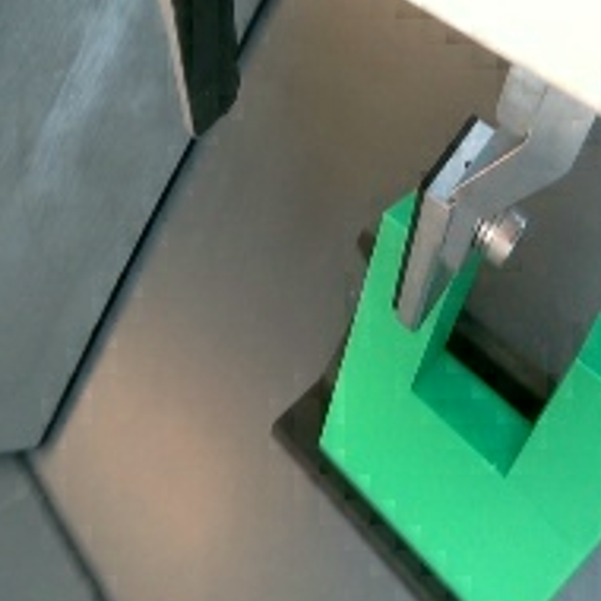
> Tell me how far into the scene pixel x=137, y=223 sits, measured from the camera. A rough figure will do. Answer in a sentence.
It's roughly 333 mm from the lens.
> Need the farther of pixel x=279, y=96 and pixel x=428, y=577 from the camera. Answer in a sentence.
I'd go with pixel x=279, y=96.
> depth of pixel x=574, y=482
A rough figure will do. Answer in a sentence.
It's roughly 167 mm from the lens.
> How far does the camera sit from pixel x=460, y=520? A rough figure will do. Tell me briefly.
Depth: 202 mm.
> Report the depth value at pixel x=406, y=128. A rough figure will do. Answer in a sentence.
It's roughly 289 mm from the lens.
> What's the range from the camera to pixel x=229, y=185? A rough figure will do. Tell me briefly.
Somewhere near 321 mm.
